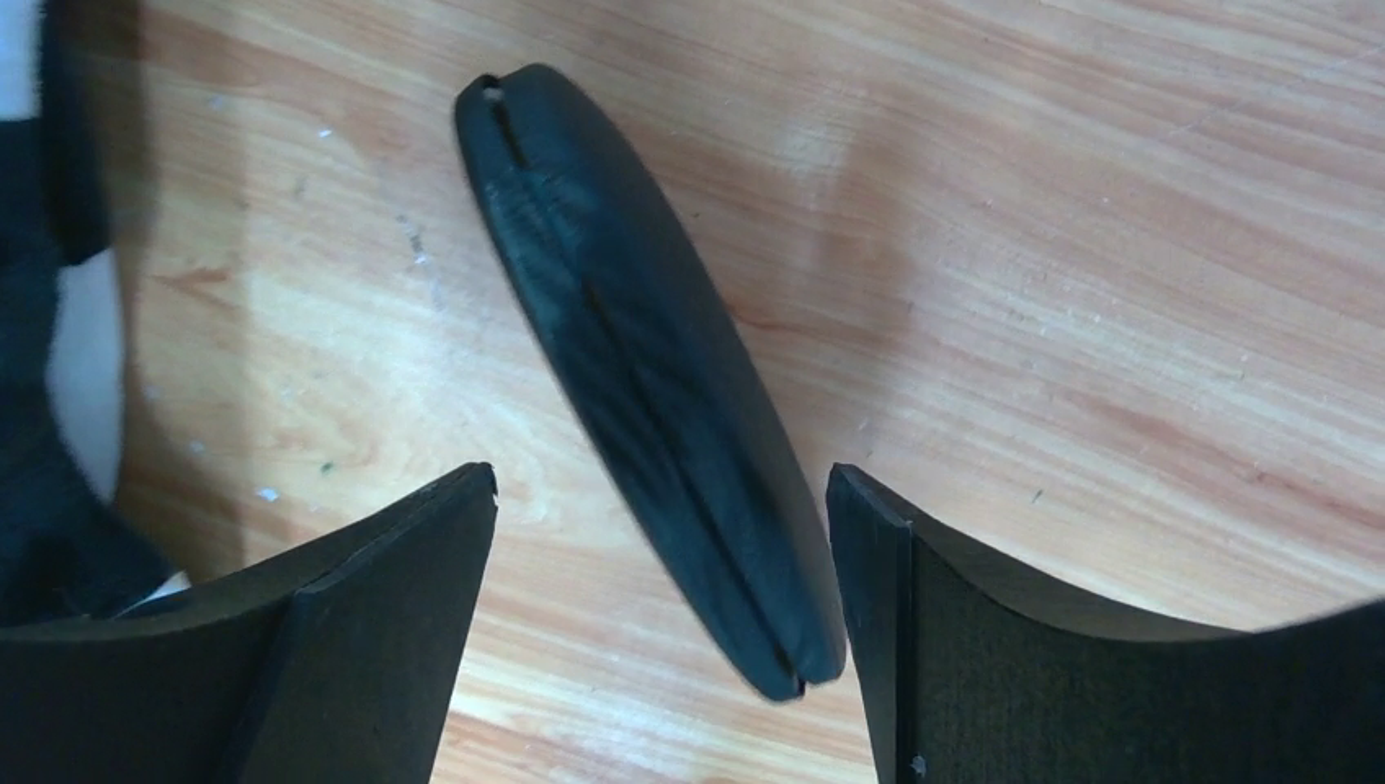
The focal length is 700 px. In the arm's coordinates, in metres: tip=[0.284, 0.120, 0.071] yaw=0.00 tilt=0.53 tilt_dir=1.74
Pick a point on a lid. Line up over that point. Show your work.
Lid: pixel (623, 306)
Where the gripper would land: (658, 480)
Offset right in the picture ≈ -0.006 m
Offset up in the picture ≈ 0.039 m
Picture right, in the arm's axes = (cos(yaw), sin(yaw)) = (cos(0.00), sin(0.00)) = (1.000, 0.000)
Picture up, in the arm's axes = (-sin(yaw), cos(yaw)) = (0.000, 1.000)
Move = offset right * picture right + offset up * picture up = -0.006 * (1.000, 0.000) + 0.039 * (0.000, 1.000) = (-0.006, 0.039) m
New position = tip + move = (0.284, 0.120) + (-0.006, 0.039) = (0.278, 0.159) m
Length of the move = sqrt((-0.006)^2 + 0.039^2) = 0.039 m
Already lined up (within 0.02 m)? 0.039 >= 0.02, so no
